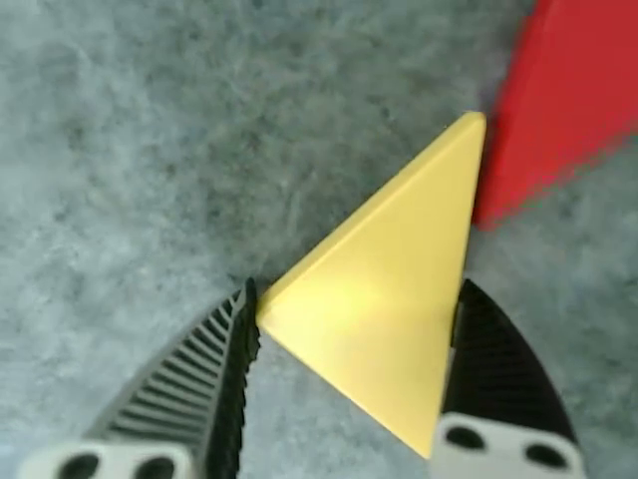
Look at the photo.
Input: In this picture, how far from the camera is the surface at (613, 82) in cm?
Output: 8.4 centimeters
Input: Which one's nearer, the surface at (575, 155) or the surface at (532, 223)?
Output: the surface at (575, 155)
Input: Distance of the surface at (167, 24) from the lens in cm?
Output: 8.7 centimeters
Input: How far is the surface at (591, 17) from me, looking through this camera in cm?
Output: 7.7 centimeters
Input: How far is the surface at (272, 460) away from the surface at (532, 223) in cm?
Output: 11.8 centimeters
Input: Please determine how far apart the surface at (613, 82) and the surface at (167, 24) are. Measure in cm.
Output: 8.4 centimeters
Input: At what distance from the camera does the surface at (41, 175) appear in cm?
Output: 10.3 centimeters
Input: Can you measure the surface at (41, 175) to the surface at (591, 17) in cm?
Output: 11.4 centimeters
